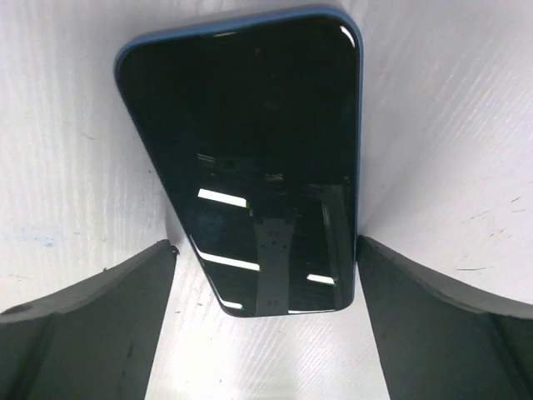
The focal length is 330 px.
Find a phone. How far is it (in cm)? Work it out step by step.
Pixel: (250, 150)
Edges: (162, 183), (360, 152)
Apparent span = √((360 − 162)² + (183 − 152)²) = 200 px
True span ≈ 7.3 cm
Distance = focal length × true span ÷ apparent span = 330 × 7.3 ÷ 200 = 12.0 cm
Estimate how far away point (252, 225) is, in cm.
13.4
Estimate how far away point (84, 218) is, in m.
0.142
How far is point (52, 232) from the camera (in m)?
0.148
